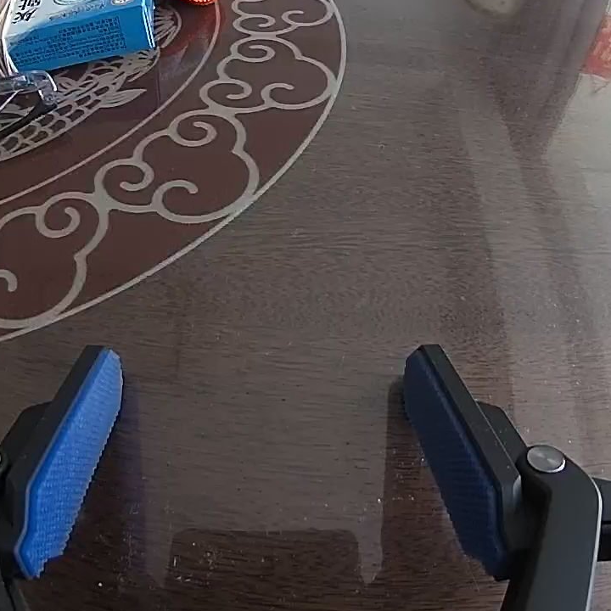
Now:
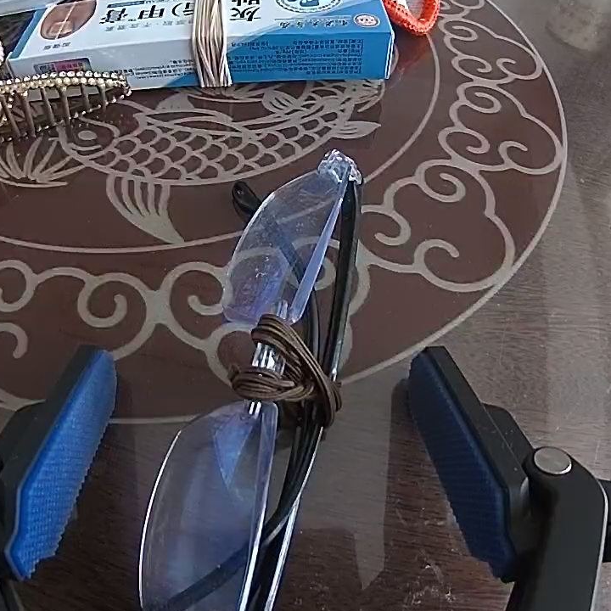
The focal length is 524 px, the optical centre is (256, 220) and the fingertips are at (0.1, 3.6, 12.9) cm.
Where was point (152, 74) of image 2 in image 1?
out of view
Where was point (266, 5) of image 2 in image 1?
[43, 4]
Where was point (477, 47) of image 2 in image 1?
[265, 5]
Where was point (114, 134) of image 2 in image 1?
out of view
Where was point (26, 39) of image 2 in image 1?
out of view
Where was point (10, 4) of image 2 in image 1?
out of view
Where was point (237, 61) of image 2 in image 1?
[18, 57]
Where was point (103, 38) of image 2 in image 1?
out of view
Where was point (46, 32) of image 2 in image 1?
out of view
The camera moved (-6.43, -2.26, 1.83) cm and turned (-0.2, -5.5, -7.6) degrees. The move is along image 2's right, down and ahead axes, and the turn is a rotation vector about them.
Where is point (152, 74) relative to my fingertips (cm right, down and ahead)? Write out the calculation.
In image 1: out of view, so can't triangulate
Depth by eye ~ 19.5 cm
Right of the camera ~ -4.1 cm
Down from the camera ~ -5.7 cm
From the fingertips = (right, down, depth) - fingertips = (-4.1, -5.7, 19.5) - (0.1, 3.6, 12.9) = (-4.2, -9.3, 6.6) cm
Is that point where the fingertips would close? no
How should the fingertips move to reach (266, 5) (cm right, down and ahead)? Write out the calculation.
In image 1: (43, 4)
Lens distortion: too large to triangulate
Depth by eye ~ 19.4 cm
Right of the camera ~ 0.4 cm
Down from the camera ~ -8.5 cm
From the fingertips = (right, down, depth) - fingertips = (0.4, -8.5, 19.4) - (0.1, 3.6, 12.9) = (0.3, -12.1, 6.5) cm
Is that point where the fingertips would close? no
